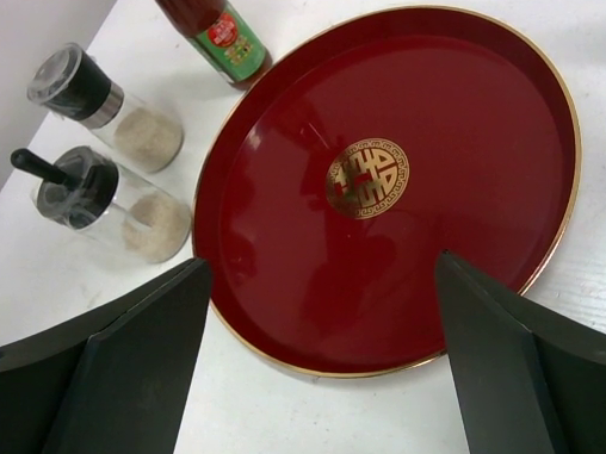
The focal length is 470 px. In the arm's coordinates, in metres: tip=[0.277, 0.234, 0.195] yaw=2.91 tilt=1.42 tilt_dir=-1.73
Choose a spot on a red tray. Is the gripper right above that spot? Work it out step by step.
Red tray: at (413, 135)
Going straight down, the gripper lands at: (454, 365)
Offset right in the image ≈ -0.007 m
Offset up in the image ≈ 0.173 m
Image right, in the arm's axes = (cos(yaw), sin(yaw)) = (cos(2.91), sin(2.91)) = (-0.973, 0.230)
Image up, in the arm's axes = (-sin(yaw), cos(yaw)) = (-0.230, -0.973)
Move = offset right × image right + offset up × image up = -0.007 × (-0.973, 0.230) + 0.173 × (-0.230, -0.973) = (-0.033, -0.170) m
New position = tip + move = (0.277, 0.234) + (-0.033, -0.170) = (0.244, 0.064) m
Distance to move = √((-0.033)² + (-0.170)²) = 0.173 m
Lined up (within 0.02 m)? 0.173 ≥ 0.02, so no
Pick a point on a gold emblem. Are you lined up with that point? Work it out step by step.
Gold emblem: at (368, 178)
Going straight down, the gripper lands at: (454, 365)
Offset right in the image ≈ -0.046 m
Offset up in the image ≈ 0.144 m
Image right, in the arm's axes = (cos(yaw), sin(yaw)) = (cos(2.91), sin(2.91)) = (-0.973, 0.230)
Image up, in the arm's axes = (-sin(yaw), cos(yaw)) = (-0.230, -0.973)
Move = offset right × image right + offset up × image up = -0.046 × (-0.973, 0.230) + 0.144 × (-0.230, -0.973) = (0.012, -0.151) m
New position = tip + move = (0.277, 0.234) + (0.012, -0.151) = (0.289, 0.083) m
Distance to move = √(0.012² + (-0.151)²) = 0.151 m
Lined up (within 0.02 m)? 0.151 ≥ 0.02, so no
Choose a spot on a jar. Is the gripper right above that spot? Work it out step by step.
Jar: at (68, 85)
Going straight down, the gripper lands at: (454, 365)
Offset right in the image ≈ -0.253 m
Offset up in the image ≈ 0.221 m
Image right, in the arm's axes = (cos(yaw), sin(yaw)) = (cos(2.91), sin(2.91)) = (-0.973, 0.230)
Image up, in the arm's axes = (-sin(yaw), cos(yaw)) = (-0.230, -0.973)
Move = offset right × image right + offset up × image up = -0.253 × (-0.973, 0.230) + 0.221 × (-0.230, -0.973) = (0.195, -0.273) m
New position = tip + move = (0.277, 0.234) + (0.195, -0.273) = (0.472, -0.039) m
Distance to move = √(0.195² + (-0.273)²) = 0.335 m
Lined up (within 0.02 m)? 0.335 ≥ 0.02, so no
